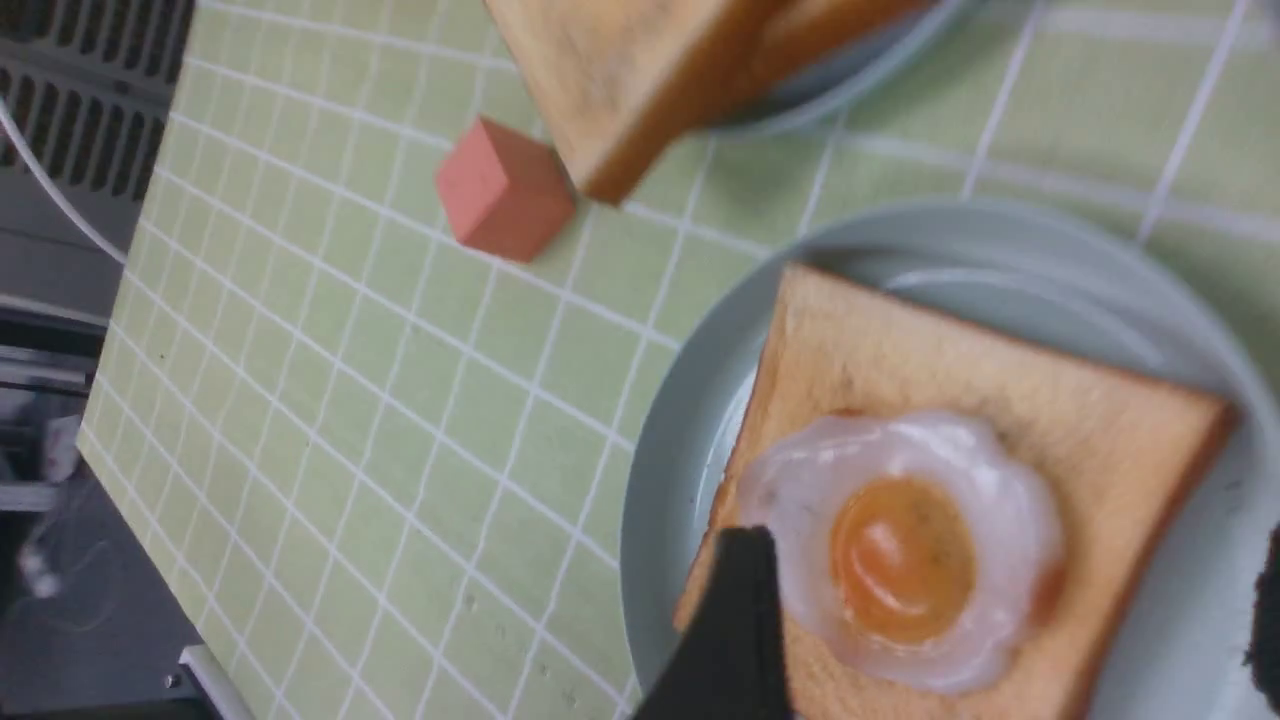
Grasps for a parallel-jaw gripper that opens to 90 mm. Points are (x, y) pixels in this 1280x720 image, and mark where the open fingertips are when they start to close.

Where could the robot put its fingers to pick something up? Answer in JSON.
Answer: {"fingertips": [[470, 266], [583, 131]]}

